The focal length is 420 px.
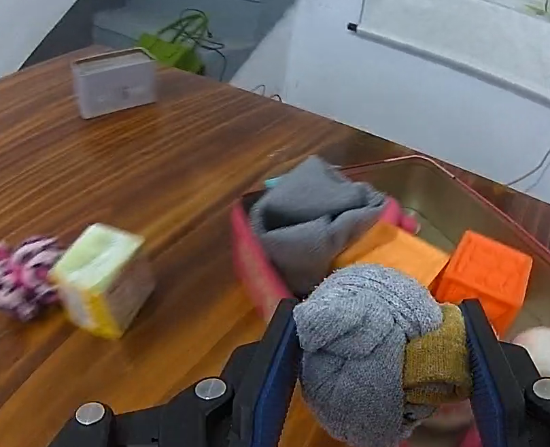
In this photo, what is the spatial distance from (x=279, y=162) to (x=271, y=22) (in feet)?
3.880

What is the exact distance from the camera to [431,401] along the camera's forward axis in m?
0.089

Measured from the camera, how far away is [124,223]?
0.344 meters

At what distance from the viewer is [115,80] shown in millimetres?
487

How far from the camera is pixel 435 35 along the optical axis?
1.126m

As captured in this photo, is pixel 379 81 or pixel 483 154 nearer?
pixel 483 154

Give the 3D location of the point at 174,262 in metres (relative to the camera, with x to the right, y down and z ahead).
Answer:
(-0.077, 0.030, 0.311)

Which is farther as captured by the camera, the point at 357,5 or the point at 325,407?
the point at 357,5

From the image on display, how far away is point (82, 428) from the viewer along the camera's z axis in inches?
2.66

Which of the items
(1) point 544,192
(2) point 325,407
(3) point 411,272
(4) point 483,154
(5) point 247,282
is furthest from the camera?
(4) point 483,154

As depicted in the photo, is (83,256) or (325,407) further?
(83,256)

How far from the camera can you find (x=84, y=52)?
28.39 inches

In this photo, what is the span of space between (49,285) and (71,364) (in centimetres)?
5.3

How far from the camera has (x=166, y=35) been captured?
4.396ft

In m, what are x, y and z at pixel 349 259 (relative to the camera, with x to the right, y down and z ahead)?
(0.043, 0.021, 0.241)

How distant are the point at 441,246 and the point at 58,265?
0.961ft

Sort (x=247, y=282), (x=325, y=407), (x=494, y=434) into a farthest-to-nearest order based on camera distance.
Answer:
(x=247, y=282) → (x=325, y=407) → (x=494, y=434)

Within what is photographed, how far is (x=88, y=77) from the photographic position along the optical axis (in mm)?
464

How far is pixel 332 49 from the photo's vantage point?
1413 millimetres

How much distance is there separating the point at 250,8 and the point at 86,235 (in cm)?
132.9

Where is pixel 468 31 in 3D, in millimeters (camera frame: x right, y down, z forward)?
(551, -575, 1050)

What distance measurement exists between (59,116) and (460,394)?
0.565 m

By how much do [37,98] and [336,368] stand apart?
2.065 feet
